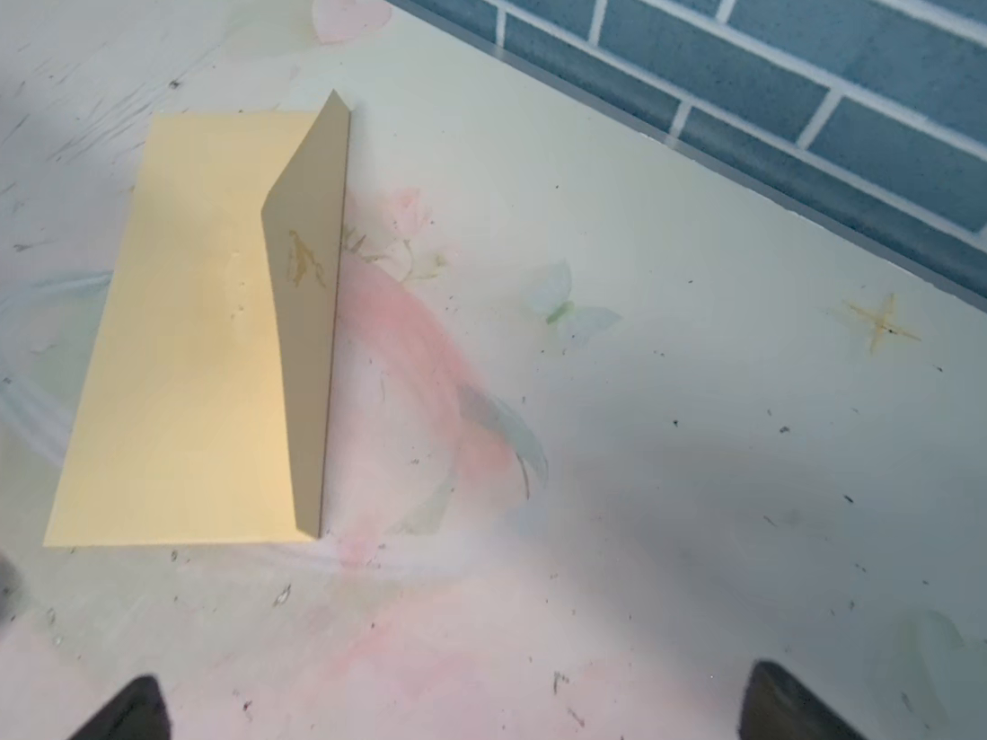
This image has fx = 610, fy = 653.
### If the gripper slid straight sideways into the yellow envelope at (196,450), which side of the yellow envelope at (196,450), as the camera sees it, would not take the hit, left or right?
Left.

### With col = 1 - int(2 * x / width), which index would the yellow envelope at (196,450) get, column 1 or column 0?
Column 1.

